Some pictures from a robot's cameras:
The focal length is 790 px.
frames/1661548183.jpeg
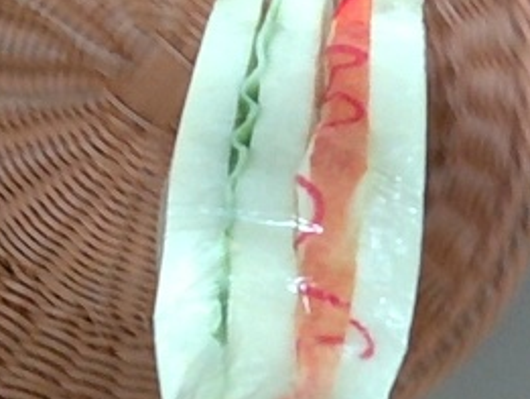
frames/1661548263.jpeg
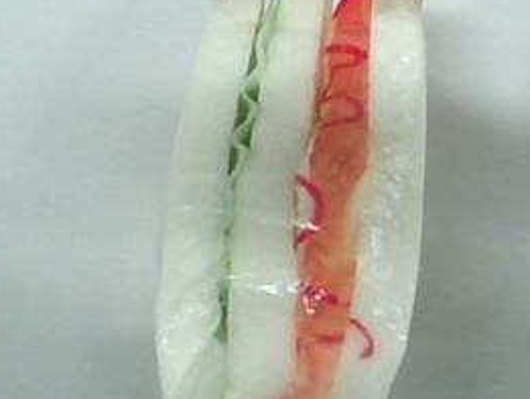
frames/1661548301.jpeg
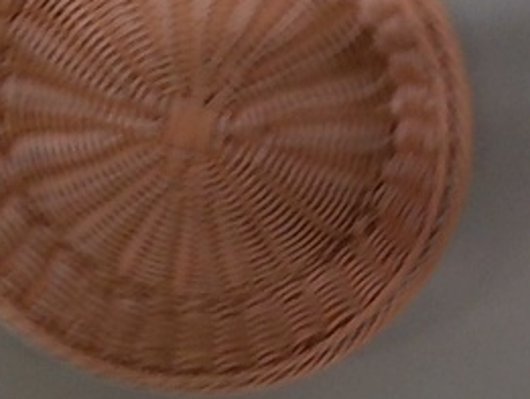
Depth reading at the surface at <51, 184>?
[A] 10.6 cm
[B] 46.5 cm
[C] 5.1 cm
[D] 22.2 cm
[B]
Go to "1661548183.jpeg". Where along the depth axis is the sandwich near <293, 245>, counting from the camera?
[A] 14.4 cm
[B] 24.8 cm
[A]
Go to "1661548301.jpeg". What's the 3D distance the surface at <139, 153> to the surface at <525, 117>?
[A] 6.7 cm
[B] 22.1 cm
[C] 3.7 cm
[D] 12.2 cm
[B]
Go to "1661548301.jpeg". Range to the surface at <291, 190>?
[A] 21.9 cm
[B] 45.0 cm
[B]
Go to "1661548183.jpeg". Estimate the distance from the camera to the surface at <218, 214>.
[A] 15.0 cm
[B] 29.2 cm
[A]
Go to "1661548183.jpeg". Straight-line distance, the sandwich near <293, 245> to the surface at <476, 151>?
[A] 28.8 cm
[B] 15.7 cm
[B]
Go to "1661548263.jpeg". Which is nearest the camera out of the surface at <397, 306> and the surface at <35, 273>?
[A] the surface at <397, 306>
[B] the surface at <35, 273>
[A]
